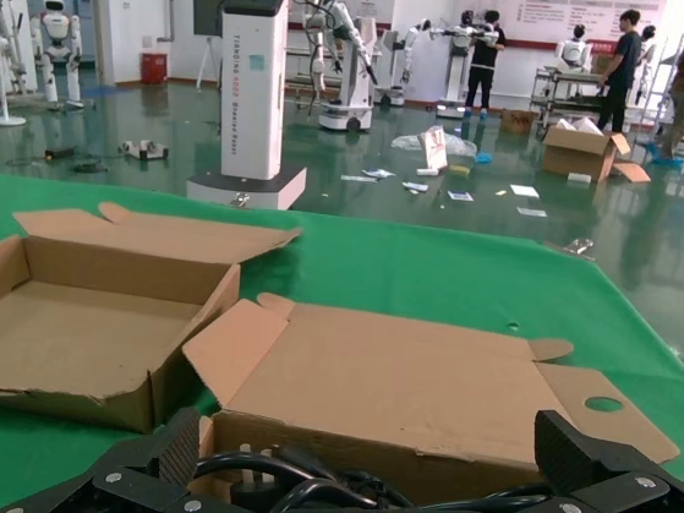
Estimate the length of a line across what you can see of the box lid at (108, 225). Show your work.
True span ≈ 30.0 cm
Opposite edges: (19, 213), (273, 249)
Span in the image = √((273 - 19)² + (249 - 213)²) = 257 px
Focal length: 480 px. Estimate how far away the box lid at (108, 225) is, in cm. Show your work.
Distance = focal length · true span / span in the image = 480 · 30.0 / 257 = 56.0 cm
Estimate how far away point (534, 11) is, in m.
6.174
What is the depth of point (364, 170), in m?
4.026
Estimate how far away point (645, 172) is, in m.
4.658
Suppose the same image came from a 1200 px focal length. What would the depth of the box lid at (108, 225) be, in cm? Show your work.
Distance = focal length · true span / span in the image = 1200 · 30.0 / 257 = 140.1 cm
